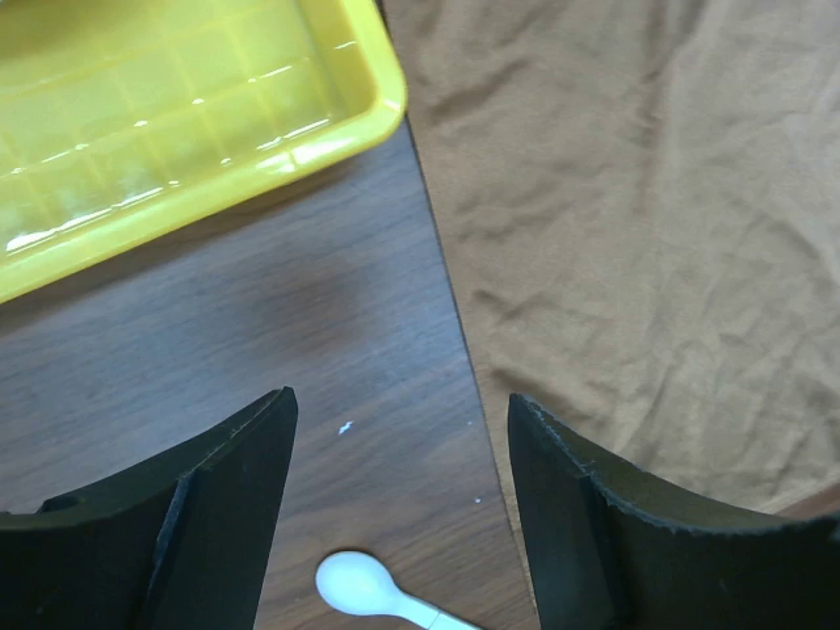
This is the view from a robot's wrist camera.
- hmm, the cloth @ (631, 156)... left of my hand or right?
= right
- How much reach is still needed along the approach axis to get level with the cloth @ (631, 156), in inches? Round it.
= 7
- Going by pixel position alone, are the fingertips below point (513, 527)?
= no
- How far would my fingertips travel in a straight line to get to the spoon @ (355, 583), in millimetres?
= 172
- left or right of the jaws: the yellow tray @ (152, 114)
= left
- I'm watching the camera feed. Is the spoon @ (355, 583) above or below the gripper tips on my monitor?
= below
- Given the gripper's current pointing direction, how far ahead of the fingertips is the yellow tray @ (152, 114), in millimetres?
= 131
